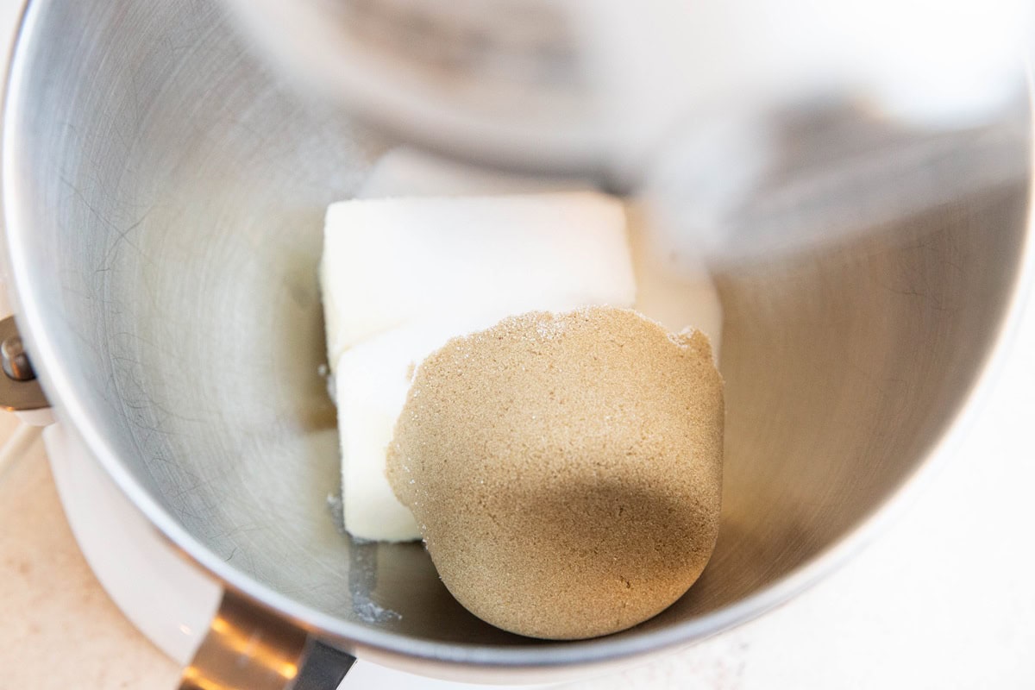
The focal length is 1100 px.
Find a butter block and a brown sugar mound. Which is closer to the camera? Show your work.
Butter block: at (441, 301), depth ≈ 28.3 cm
Brown sugar mound: at (565, 468), depth ≈ 24.2 cm
Depths: 24.2 < 28.3
Closer: brown sugar mound
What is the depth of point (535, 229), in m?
0.29
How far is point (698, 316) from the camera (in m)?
0.30
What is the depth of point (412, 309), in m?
0.28
